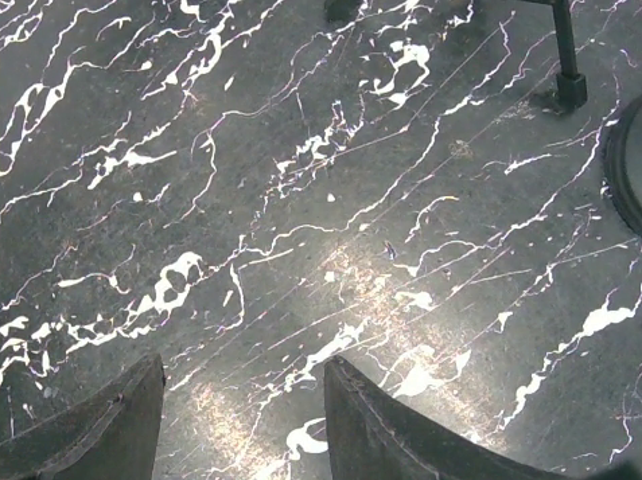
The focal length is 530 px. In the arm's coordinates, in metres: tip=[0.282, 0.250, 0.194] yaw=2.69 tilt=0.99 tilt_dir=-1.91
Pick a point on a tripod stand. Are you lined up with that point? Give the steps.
Tripod stand: at (343, 4)
Where the gripper would land if lowered vertically: (294, 363)
Gap right in the image ≈ 0.034 m
Gap up in the image ≈ 0.218 m
Image right, in the arm's axes = (cos(yaw), sin(yaw)) = (cos(2.69), sin(2.69)) = (-0.900, 0.436)
Image up, in the arm's axes = (-sin(yaw), cos(yaw)) = (-0.436, -0.900)
Move = gap right · image right + gap up · image up = 0.034 · (-0.900, 0.436) + 0.218 · (-0.436, -0.900) = (-0.126, -0.181) m
Target = tip + move = (0.282, 0.250) + (-0.126, -0.181) = (0.156, 0.069) m
Distance to move = √((-0.126)² + (-0.181)²) = 0.221 m
Lined up (within 0.02 m)? 0.221 ≥ 0.02, so no
